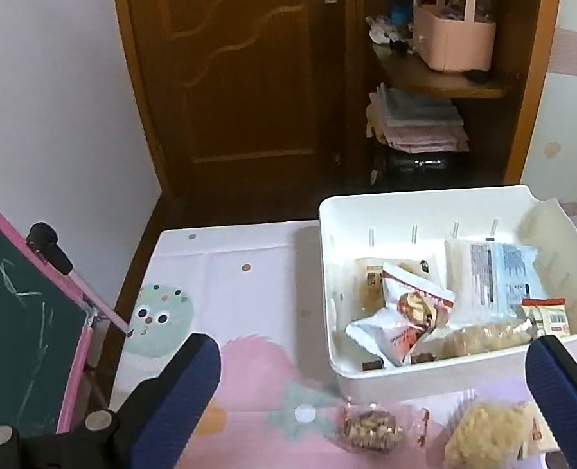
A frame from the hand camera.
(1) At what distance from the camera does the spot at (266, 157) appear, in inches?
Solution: 64.5 inches
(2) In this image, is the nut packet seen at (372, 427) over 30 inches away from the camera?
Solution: no
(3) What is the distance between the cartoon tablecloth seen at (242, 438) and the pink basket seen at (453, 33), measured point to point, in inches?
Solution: 37.3 inches
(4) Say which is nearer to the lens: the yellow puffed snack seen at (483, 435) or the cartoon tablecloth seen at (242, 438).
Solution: the yellow puffed snack
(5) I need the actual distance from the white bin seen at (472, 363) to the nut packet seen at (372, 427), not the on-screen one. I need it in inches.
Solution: 4.2 inches
